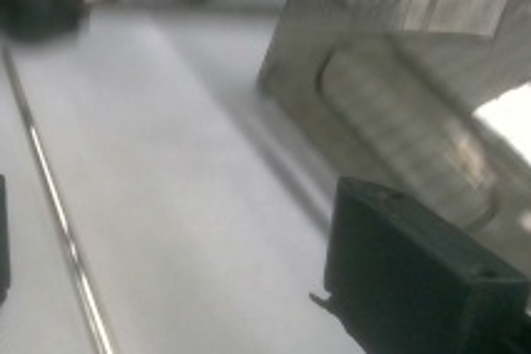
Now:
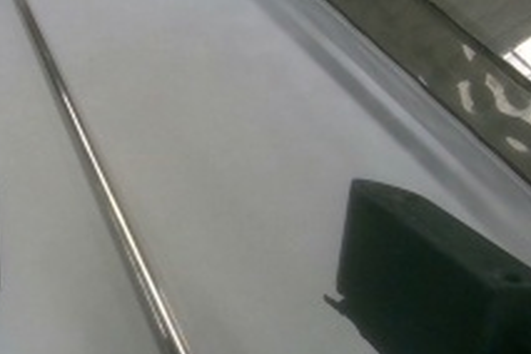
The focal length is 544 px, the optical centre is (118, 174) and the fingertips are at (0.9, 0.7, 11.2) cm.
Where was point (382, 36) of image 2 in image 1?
[332, 150]
